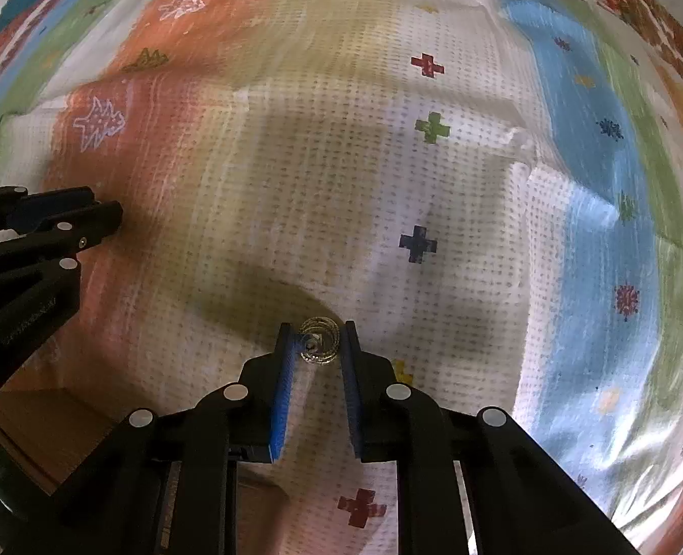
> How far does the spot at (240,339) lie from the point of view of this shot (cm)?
12.1 centimetres
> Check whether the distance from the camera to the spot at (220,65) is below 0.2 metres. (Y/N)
Y
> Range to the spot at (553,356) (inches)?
4.8 inches
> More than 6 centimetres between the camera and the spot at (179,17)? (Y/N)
Y
